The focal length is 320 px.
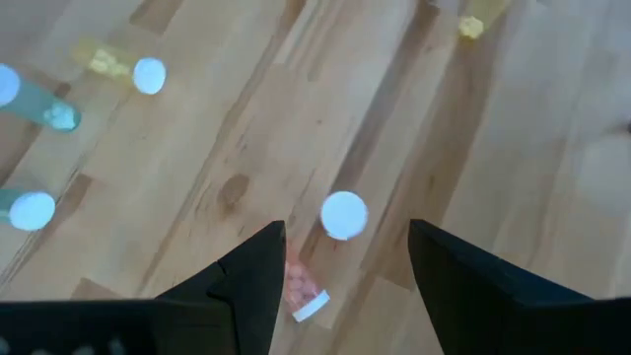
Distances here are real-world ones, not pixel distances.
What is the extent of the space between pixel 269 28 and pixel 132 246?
20.3cm

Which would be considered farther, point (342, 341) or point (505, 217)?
point (505, 217)

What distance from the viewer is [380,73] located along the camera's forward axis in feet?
0.868

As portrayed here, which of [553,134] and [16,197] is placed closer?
[16,197]

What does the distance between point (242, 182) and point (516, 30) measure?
0.270 meters

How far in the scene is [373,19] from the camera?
0.899 ft

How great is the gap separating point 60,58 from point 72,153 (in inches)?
3.19

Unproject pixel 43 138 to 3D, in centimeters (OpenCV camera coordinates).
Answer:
(-21.2, -3.0, 24.2)

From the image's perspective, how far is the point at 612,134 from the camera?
26.3 centimetres

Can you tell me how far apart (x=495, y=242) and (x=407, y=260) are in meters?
0.070

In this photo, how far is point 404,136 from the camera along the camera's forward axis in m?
0.255

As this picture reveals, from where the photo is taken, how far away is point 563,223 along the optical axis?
0.248m

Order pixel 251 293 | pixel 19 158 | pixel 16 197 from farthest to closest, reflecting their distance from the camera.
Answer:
pixel 19 158
pixel 16 197
pixel 251 293

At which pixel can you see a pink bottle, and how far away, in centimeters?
(301, 289), 23.0 centimeters

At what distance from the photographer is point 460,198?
9.75 inches

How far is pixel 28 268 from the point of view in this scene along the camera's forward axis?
22.4 centimetres

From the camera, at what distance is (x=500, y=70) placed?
270 mm

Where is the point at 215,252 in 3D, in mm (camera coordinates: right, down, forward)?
(-77, 55, 232)

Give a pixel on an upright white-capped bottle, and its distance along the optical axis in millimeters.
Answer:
(344, 216), 180 millimeters
